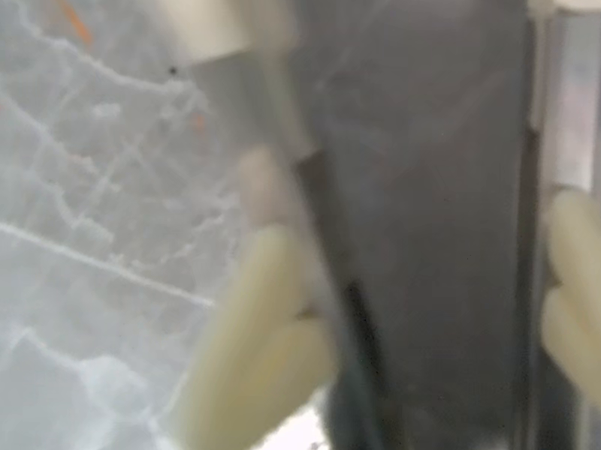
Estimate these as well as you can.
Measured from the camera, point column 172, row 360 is 4in away.
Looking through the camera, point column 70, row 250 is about 4in away.
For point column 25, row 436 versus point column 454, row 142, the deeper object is point column 25, row 436.
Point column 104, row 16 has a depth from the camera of 3in.
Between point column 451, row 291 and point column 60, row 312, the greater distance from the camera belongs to point column 60, row 312.
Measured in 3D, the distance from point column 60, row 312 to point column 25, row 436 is 1in.
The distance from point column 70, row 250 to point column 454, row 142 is 3in.
